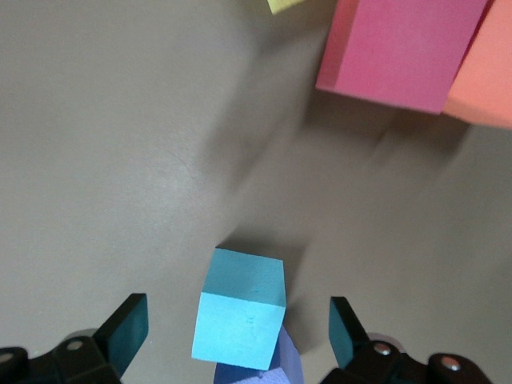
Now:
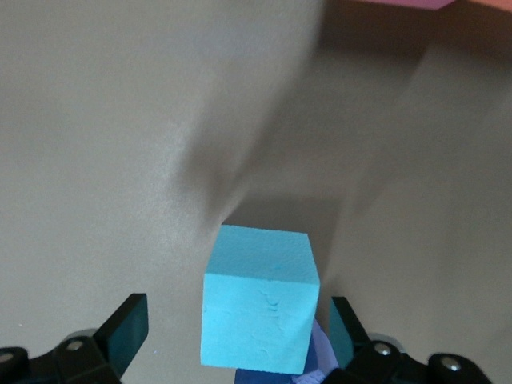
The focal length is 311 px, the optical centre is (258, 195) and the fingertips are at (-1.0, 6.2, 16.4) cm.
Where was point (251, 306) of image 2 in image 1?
[234, 318]
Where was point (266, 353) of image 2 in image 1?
[242, 353]
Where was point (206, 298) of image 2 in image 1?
[200, 310]
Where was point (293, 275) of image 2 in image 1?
[267, 298]
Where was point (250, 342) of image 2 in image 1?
[230, 344]
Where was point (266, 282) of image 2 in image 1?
[246, 301]
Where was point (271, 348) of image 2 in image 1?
[246, 349]
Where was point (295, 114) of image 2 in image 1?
[281, 170]
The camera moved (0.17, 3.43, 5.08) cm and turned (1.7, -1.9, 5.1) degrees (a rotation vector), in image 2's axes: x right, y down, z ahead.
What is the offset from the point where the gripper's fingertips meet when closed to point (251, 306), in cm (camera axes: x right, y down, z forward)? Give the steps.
In image 1: (234, 318)
Lens distortion: small
With the camera's turn undone = (234, 318) rotated by (-1.7, 1.9, -5.1) degrees = (256, 330)
Parallax in y = 330 − 306 = 24 px
Pixels from centre = 330 − 195 = 135 px
Depth = (focal length × move down − pixels from centre × move ahead) ÷ parallax = (311 × 3.43 − 135 × 5.08) ÷ 24 = (1066.73 − 685.8) ÷ 24 = 380.93 ÷ 24 = 15.9 cm
Right of the camera = (x − centre x) × depth ÷ focal length = (251 − 258) × 15.9 ÷ 311 = -0.4 cm
Down from the camera = (y − centre y) × depth ÷ focal length = (306 − 195) × 15.9 ÷ 311 = 5.7 cm
From the fingertips = (right, down, depth) − fingertips = (-0.4, 5.7, 15.9) − (-1.0, 6.2, 16.4) = (0.6, -0.5, -0.5) cm
Between the fingers? yes
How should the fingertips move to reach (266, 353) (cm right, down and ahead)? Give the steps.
In image 1: (242, 353)
Lens distortion: small
With the camera's turn undone = (242, 353) rotated by (-1.7, 1.9, -5.1) degrees = (267, 365)
Parallax in y = 365 − 353 = 12 px
Pixels from centre = 365 − 195 = 170 px
Depth = (focal length × move down − pixels from centre × move ahead) ÷ parallax = (311 × 3.43 − 170 × 5.08) ÷ 12 = (1066.73 − 863.6) ÷ 12 = 203.13 ÷ 12 = 16.9 cm
Right of the camera = (x − centre x) × depth ÷ focal length = (266 − 258) × 16.9 ÷ 311 = 0.4 cm
Down from the camera = (y − centre y) × depth ÷ focal length = (353 − 195) × 16.9 ÷ 311 = 8.6 cm
From the fingertips = (right, down, depth) − fingertips = (0.4, 8.6, 16.9) − (-1.0, 6.2, 16.4) = (1.4, 2.4, 0.5) cm
Between the fingers? no
